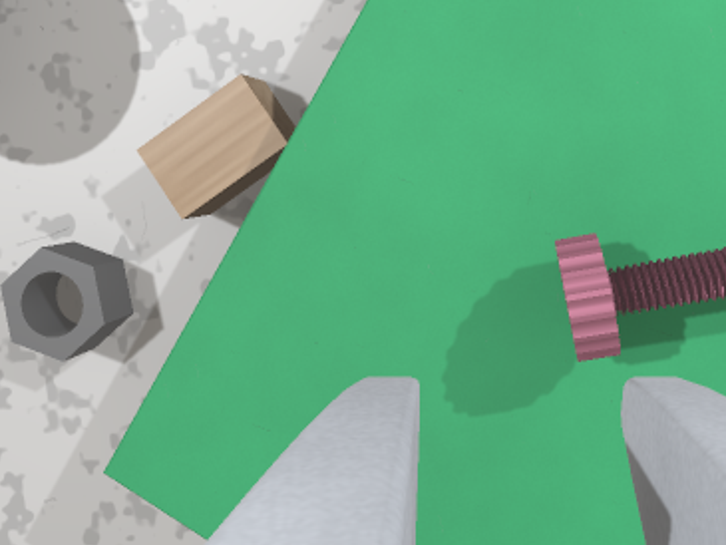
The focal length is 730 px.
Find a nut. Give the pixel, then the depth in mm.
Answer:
(42, 307), 262 mm

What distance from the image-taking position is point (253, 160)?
0.225m

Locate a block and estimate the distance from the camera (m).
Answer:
[219,148], 0.227 m

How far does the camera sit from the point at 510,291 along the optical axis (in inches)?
7.38

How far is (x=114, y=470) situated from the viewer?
0.725ft

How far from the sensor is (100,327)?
9.75 inches

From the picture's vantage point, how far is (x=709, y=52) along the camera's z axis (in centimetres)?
16.6

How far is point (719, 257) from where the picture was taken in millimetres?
158

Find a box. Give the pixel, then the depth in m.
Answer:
(653, 92), 0.171 m

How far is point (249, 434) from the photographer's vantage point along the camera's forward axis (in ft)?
0.690

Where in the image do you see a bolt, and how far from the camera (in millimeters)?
(679, 281), 160 millimeters
